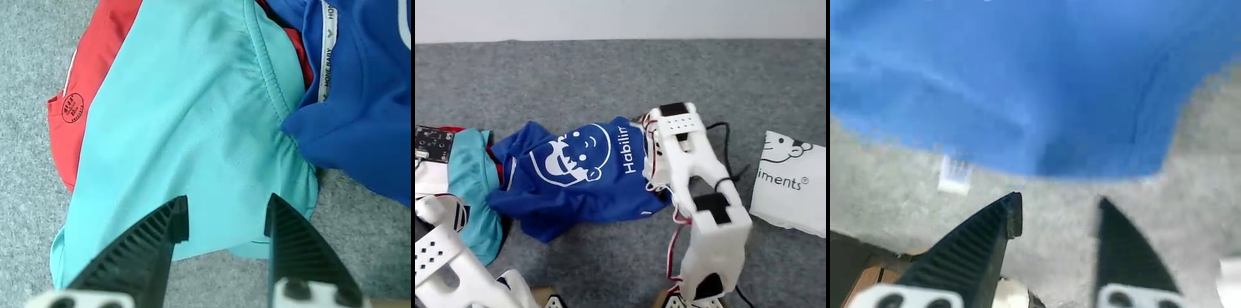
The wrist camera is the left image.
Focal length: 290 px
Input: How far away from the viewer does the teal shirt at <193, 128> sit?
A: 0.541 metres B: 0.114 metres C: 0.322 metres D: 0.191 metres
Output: D
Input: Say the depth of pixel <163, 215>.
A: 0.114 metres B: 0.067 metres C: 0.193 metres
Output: A
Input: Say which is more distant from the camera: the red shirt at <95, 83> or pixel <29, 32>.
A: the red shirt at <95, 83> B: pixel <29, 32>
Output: B
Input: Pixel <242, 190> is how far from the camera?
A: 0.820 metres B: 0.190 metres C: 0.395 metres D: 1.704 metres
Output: B
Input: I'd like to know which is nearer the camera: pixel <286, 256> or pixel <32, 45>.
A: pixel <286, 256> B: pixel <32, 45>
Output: A
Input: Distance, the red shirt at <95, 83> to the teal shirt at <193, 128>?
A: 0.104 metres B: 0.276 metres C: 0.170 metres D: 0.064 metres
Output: A
